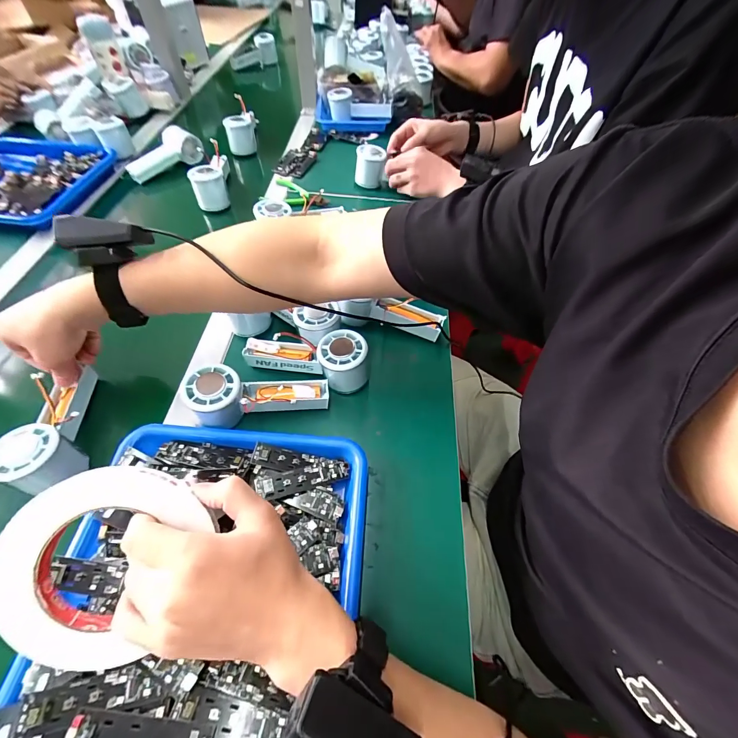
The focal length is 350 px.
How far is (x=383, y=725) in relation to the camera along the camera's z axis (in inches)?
7.43

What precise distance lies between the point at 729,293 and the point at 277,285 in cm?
30.0

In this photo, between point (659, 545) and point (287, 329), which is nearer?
point (659, 545)

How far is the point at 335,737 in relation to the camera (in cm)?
17.7

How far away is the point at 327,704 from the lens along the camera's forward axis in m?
0.184

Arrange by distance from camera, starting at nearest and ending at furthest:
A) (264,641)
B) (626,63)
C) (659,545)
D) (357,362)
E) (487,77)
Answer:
(659,545), (264,641), (357,362), (626,63), (487,77)

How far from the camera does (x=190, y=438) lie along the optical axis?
36.5cm

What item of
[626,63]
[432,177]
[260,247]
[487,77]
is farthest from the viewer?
[487,77]

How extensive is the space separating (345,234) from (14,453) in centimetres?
36.2

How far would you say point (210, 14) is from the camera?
1122mm

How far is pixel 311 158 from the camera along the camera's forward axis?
0.715 metres

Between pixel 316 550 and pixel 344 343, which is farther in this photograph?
pixel 344 343

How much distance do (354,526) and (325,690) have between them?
0.487 ft

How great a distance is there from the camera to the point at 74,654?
218 millimetres

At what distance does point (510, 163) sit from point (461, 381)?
1.449ft

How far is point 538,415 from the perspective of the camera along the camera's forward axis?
25.9 cm

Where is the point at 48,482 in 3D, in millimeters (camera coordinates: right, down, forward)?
(-308, 109, 336)

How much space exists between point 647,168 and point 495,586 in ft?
1.585

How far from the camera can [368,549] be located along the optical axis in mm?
336

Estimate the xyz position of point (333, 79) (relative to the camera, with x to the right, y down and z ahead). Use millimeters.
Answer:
(-82, -660, 795)

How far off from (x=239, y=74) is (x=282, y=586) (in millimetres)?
1319

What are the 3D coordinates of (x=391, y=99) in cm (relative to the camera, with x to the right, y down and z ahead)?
(5.2, -63.6, 82.3)

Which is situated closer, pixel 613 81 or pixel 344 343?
pixel 344 343
